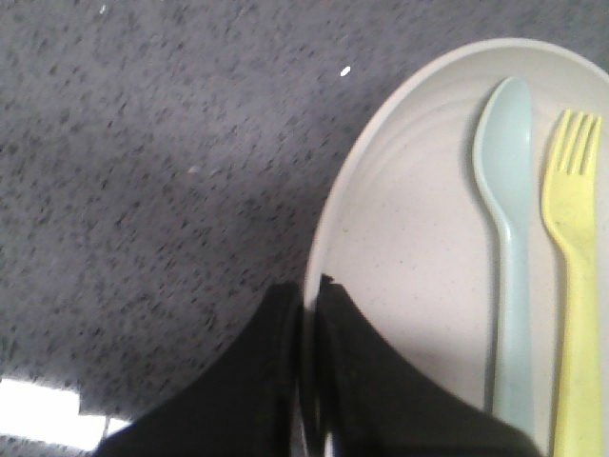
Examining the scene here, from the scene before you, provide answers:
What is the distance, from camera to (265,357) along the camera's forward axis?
0.08 m

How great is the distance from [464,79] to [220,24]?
0.12m

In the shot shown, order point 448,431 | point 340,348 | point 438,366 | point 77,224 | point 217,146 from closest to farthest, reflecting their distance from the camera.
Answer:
point 448,431 < point 340,348 < point 438,366 < point 77,224 < point 217,146

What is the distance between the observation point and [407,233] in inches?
6.56

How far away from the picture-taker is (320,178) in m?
0.22

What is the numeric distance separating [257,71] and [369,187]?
98mm

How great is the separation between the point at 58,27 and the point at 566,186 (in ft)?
0.75

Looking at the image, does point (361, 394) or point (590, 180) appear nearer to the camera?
point (361, 394)

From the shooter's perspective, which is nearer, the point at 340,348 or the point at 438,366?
the point at 340,348

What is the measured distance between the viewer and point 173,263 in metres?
0.20

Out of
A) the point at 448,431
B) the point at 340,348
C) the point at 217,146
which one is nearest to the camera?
the point at 448,431

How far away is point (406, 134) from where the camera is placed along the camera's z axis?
16.6 cm

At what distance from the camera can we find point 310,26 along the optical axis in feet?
0.78

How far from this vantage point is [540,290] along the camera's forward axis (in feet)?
0.63

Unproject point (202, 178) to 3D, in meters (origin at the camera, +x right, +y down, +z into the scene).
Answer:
(-0.046, -0.013, 0.207)

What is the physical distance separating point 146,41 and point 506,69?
0.15 metres

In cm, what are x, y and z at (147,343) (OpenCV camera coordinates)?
(-6.3, 5.4, 18.7)

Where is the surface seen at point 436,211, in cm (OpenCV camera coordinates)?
(4.9, 0.2, 17.3)

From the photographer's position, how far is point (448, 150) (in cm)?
17.7

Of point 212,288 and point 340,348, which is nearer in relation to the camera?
point 340,348

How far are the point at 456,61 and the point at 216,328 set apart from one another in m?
0.14

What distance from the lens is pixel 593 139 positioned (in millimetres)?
194

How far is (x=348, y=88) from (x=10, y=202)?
158 mm
